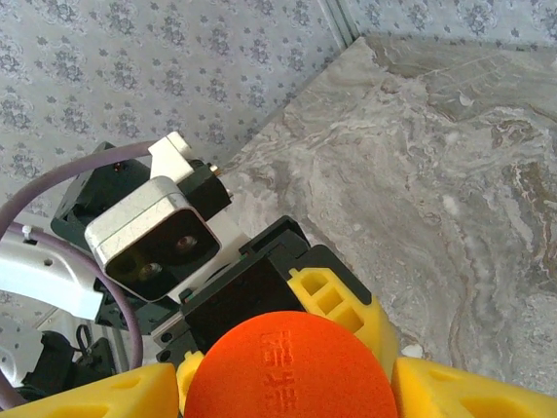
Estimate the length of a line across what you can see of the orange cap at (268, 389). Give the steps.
Actual span ≈ 4.6 cm
Edge pixels: (189, 389), (390, 389)
Span in the image = 390 − 189 = 201 px
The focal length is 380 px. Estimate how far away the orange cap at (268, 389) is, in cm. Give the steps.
Distance = focal length × actual span / span in the image = 380 × 4.6 / 201 = 8.7 cm
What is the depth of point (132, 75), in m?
0.67
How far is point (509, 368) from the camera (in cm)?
31.7
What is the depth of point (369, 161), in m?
0.55
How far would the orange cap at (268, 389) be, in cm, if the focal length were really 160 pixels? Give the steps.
Distance = focal length × actual span / span in the image = 160 × 4.6 / 201 = 3.7 cm
